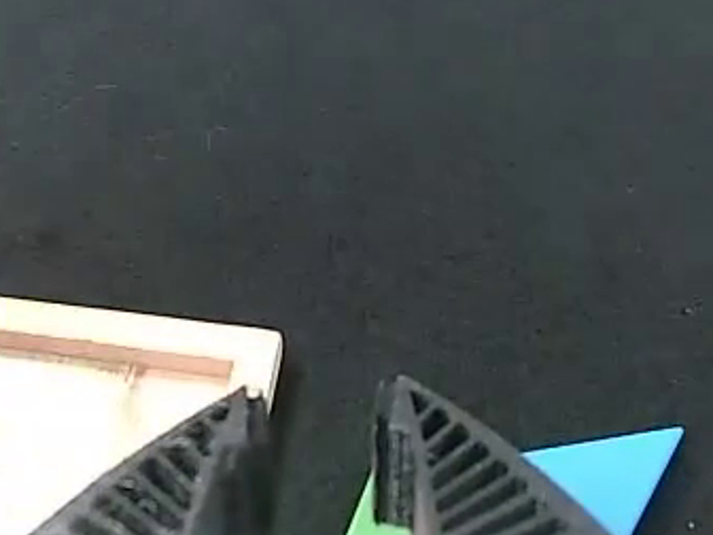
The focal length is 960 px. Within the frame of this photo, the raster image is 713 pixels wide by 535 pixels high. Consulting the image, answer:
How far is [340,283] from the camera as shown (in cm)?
26.0

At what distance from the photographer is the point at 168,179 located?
28.5cm

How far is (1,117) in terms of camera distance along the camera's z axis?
0.987 ft

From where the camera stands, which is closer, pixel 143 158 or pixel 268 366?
pixel 268 366

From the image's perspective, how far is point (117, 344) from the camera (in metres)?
0.235

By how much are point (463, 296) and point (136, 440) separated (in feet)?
0.307

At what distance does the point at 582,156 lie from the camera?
0.976 feet

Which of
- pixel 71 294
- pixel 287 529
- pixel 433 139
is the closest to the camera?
pixel 287 529

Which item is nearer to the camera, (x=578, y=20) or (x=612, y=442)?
(x=612, y=442)

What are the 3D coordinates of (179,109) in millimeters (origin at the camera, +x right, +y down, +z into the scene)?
(-57, -51, 307)

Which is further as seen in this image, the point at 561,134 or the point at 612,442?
the point at 561,134

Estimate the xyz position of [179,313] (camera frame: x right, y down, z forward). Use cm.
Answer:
(-4.6, 1.2, 25.1)

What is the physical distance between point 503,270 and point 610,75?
3.85 inches

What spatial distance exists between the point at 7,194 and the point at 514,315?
150 mm

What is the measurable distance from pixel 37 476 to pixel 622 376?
143 millimetres

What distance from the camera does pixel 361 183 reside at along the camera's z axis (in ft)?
0.938

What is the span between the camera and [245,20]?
340 millimetres

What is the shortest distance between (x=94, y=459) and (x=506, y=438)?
0.096m

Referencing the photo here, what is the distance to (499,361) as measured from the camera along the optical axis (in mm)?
245

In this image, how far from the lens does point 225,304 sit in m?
0.254

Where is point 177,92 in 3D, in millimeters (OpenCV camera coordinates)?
(-59, -57, 312)

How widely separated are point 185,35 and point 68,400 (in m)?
0.154

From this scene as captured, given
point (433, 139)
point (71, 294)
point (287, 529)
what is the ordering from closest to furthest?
1. point (287, 529)
2. point (71, 294)
3. point (433, 139)
